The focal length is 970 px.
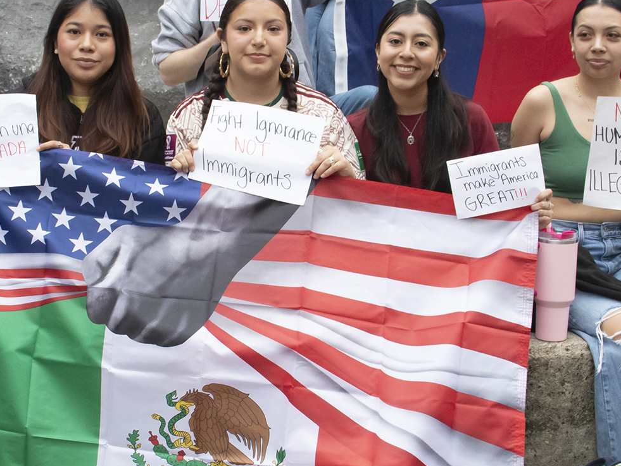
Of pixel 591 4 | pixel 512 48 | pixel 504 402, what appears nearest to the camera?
pixel 504 402

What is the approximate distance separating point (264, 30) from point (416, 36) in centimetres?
49

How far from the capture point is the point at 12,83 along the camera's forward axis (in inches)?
204

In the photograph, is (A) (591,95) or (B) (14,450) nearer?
(B) (14,450)

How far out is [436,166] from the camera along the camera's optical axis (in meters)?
3.11

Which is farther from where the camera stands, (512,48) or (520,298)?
(512,48)

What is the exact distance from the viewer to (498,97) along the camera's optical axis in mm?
4568

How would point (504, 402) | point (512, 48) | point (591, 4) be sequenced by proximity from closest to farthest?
point (504, 402)
point (591, 4)
point (512, 48)

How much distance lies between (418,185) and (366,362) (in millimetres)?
626

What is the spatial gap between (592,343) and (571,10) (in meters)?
2.02

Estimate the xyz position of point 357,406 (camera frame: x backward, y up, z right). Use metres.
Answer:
(-2.86, -0.50, 0.14)

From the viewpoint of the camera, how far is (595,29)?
3.40 metres

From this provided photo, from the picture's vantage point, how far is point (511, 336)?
2909 mm

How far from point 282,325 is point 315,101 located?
78cm

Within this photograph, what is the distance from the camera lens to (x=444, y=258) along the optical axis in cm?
297

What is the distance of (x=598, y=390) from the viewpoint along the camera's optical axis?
2.99 m

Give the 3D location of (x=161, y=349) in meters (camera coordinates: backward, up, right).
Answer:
(-2.89, -0.35, -0.45)

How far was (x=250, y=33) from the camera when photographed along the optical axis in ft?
10.2

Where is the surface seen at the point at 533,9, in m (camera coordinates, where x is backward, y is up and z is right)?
(-4.48, 1.03, 1.03)

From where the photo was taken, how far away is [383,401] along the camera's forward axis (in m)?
2.86

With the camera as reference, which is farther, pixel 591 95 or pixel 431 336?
pixel 591 95

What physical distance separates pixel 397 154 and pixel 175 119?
751 millimetres

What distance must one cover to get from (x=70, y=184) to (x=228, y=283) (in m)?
0.59
